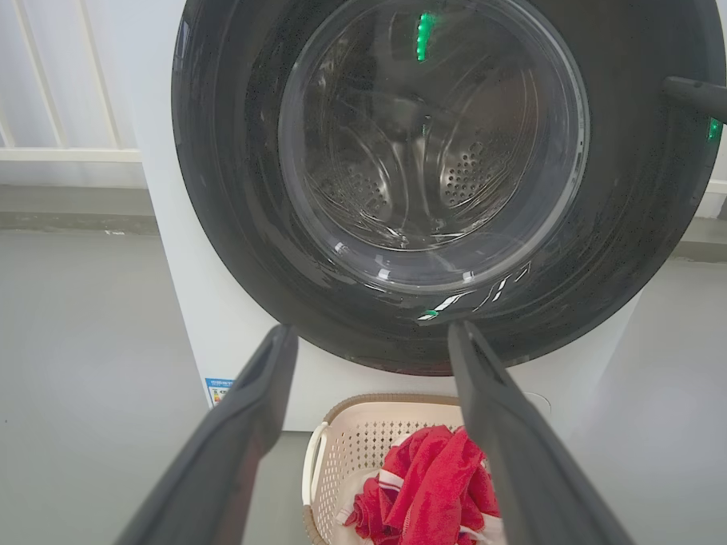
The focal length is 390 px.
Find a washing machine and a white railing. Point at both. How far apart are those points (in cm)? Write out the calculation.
Washing machine: at (427, 164), depth ≈ 43.7 cm
White railing: at (114, 153), depth ≈ 123.6 cm
Offset across the image ≈ 90.9 cm
Depth offset = 123.6 - 43.7 = 79.9 cm
Total distance = √(offset across the image² + depth offset²) = √(90.9² + 79.9²) = 121.0 cm
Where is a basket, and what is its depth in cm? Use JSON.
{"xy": [370, 419], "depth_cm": 54.3}
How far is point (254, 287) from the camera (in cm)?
44.1
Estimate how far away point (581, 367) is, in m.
0.532
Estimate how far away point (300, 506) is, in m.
0.527
